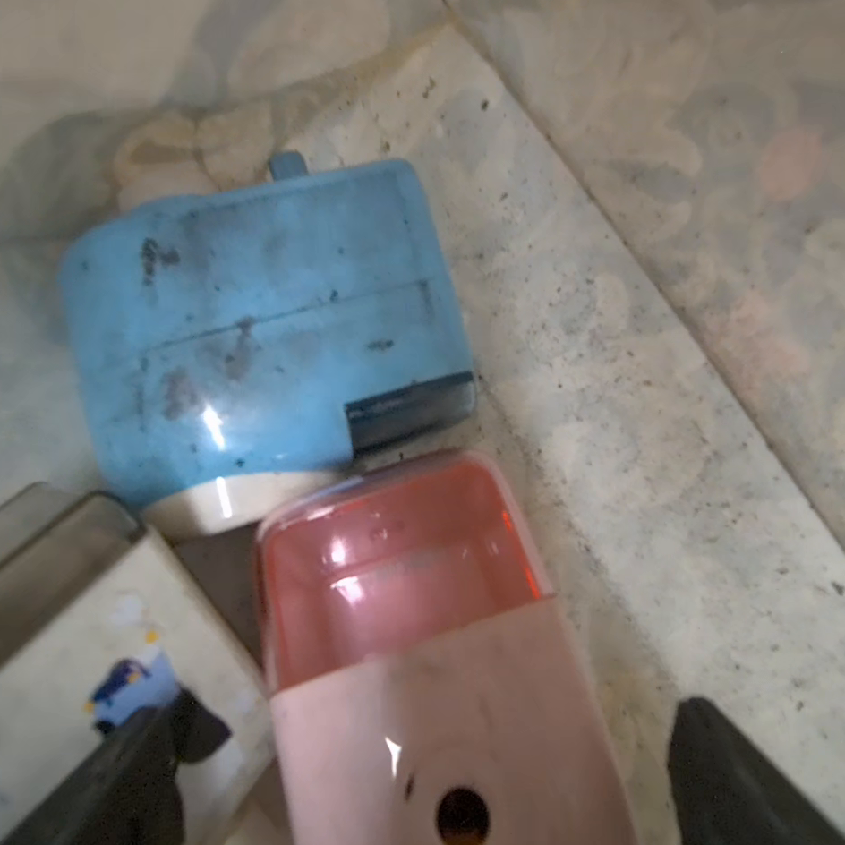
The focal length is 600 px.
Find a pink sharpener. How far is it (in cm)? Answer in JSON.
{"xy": [458, 803], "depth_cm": 9.4}
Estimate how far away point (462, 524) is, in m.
0.11
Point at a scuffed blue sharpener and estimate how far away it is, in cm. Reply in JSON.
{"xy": [267, 337], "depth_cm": 12.1}
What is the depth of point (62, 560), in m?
0.09
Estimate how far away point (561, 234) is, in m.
0.17
